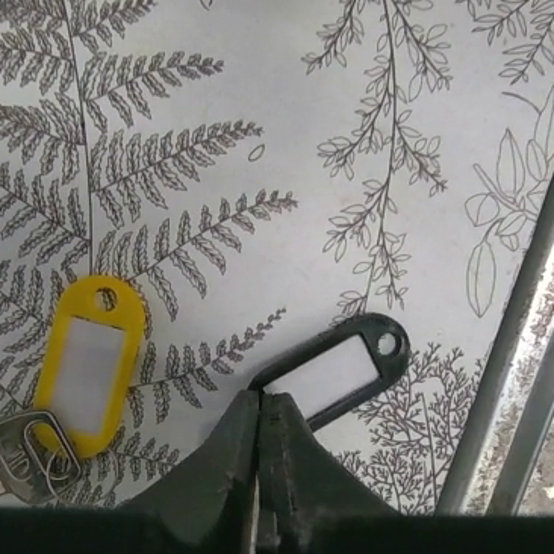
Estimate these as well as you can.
Query: Which side of the yellow tag @ (x=88, y=364), right or left in the camera view, faces away from the black tag @ (x=335, y=368)?
A) right
B) left
Result: B)
Query: Mirror the photo across its vertical centre line. From the black tag @ (x=335, y=368), which way is the yellow tag @ (x=88, y=364) now, right or left?
A) left
B) right
Result: B)
Query: From the camera's view, which way should the gripper move to get away from the key @ (x=6, y=460): left or right?
A) right
B) left
Result: A)
